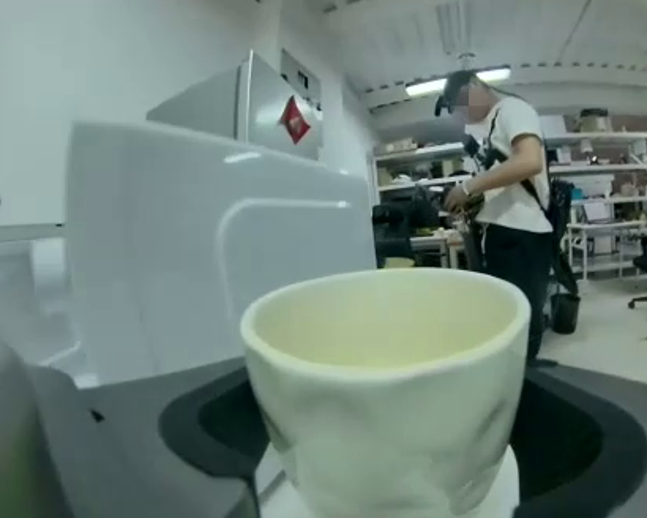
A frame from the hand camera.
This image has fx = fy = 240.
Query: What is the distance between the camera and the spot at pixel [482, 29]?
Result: Somewhere near 146.3 centimetres.
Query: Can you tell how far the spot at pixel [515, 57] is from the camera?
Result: Estimated at 171.8 centimetres.
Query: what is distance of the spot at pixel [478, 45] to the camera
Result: Roughly 170.6 centimetres from the viewpoint.
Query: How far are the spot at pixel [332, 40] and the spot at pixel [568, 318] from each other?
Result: Around 321.1 centimetres.
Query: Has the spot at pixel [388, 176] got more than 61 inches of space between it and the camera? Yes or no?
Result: yes
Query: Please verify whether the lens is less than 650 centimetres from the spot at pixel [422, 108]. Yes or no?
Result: yes
